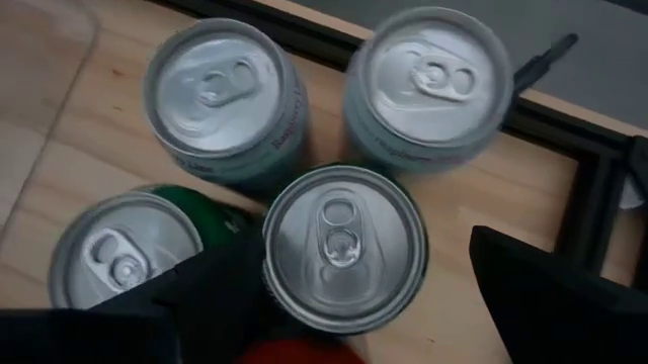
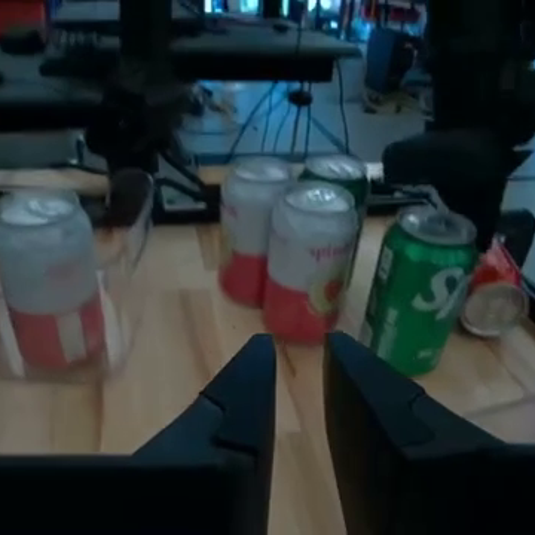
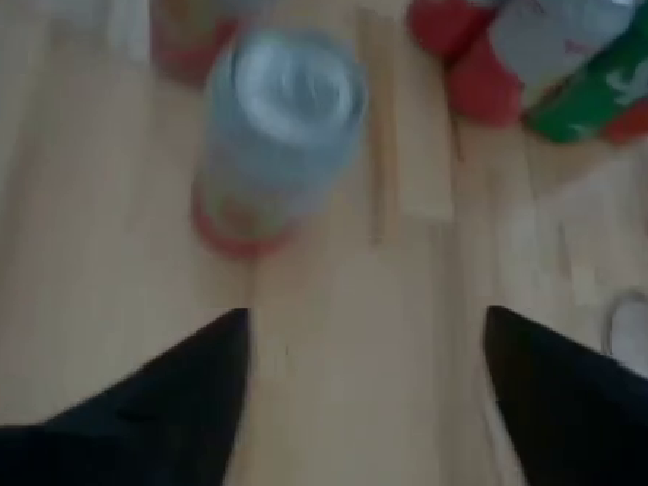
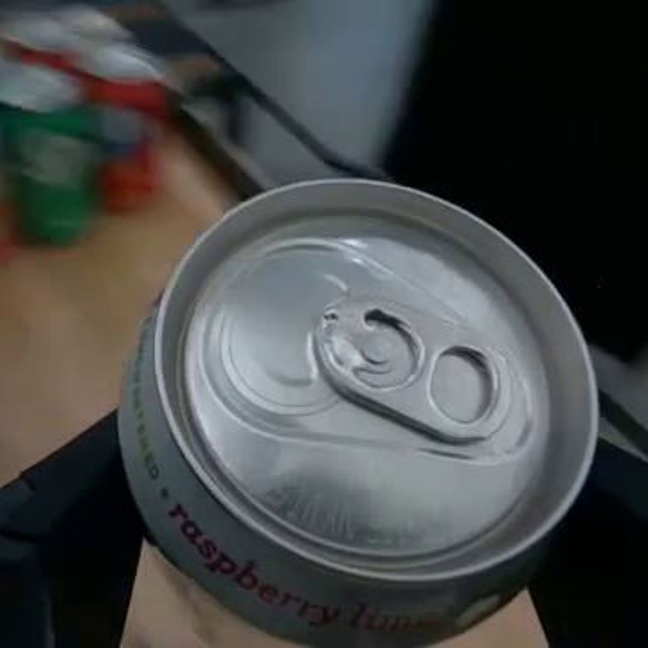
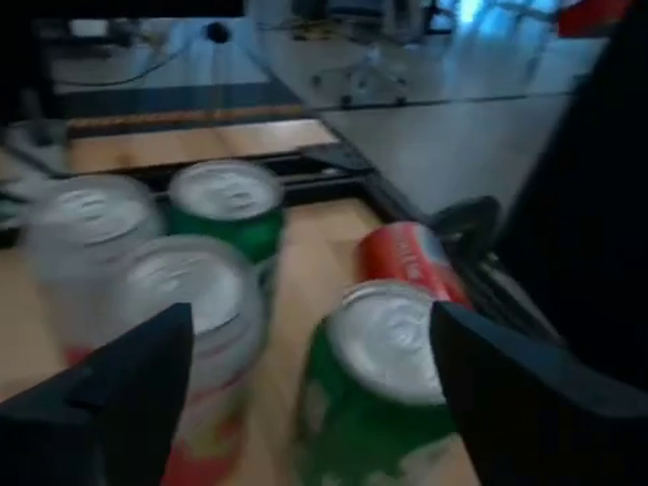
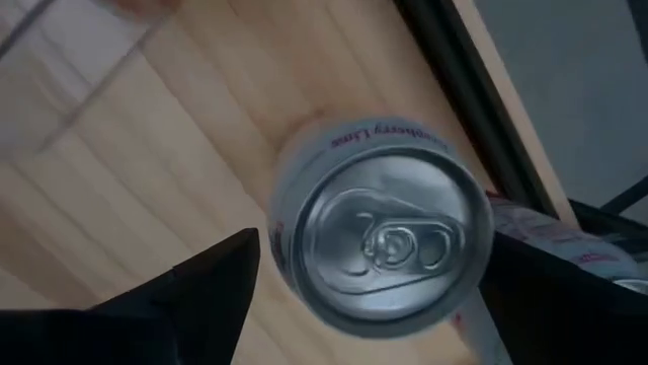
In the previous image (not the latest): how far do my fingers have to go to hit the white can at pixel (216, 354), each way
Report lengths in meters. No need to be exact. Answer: left: 0.03 meters, down: 0.04 meters, forward: 0.04 meters
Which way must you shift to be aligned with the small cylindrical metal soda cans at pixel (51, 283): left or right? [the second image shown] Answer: left
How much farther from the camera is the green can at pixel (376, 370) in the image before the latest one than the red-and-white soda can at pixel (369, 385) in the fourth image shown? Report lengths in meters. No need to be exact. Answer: 0.08 meters
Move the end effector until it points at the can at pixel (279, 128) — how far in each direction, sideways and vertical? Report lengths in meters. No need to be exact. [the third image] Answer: left: 0.02 meters, up: 0.04 meters
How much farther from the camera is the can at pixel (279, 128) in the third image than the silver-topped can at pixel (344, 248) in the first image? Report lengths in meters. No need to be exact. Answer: 0.06 meters
